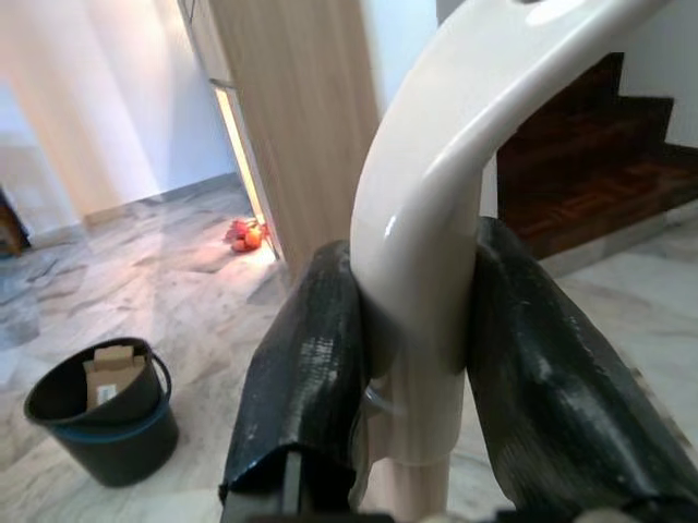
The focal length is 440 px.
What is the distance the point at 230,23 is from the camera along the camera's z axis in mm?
1189

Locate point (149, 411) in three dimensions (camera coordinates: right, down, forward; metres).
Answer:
(-0.466, 0.354, 1.005)

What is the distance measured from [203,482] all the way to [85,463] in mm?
261

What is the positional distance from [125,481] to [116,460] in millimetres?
82

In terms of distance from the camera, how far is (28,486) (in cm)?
109.3

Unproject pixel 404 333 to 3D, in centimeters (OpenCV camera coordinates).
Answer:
(0.8, 1.3, 7.4)

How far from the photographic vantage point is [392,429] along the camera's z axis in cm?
9.2

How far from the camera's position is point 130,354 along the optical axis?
1.096m

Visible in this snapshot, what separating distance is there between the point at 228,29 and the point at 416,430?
1.328m

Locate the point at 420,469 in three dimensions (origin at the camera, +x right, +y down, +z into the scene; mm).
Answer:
(16, 51, 106)

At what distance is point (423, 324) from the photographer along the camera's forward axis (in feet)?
0.236

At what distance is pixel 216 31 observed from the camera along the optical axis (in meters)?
1.189

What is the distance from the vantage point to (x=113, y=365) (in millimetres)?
1096

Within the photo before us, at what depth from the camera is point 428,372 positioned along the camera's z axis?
3.16 inches

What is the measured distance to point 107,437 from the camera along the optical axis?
0.938 m

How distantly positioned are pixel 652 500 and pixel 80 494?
130.0cm

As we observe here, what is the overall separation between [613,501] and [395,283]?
54 millimetres
